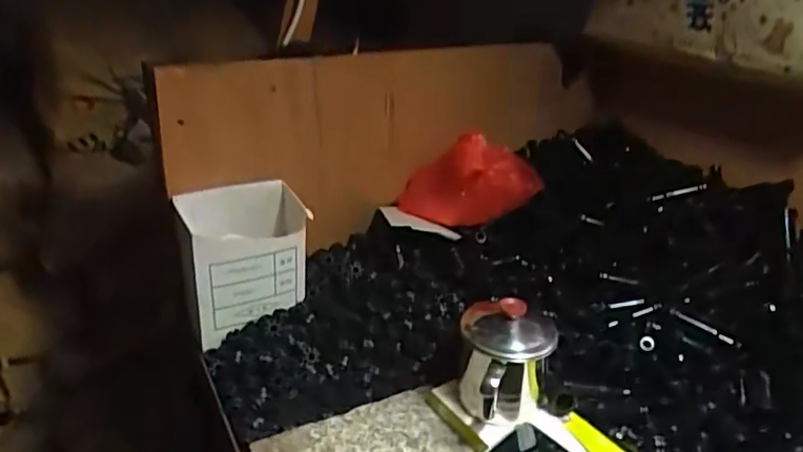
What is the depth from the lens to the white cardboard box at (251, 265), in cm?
63.2
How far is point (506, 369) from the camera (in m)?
0.485
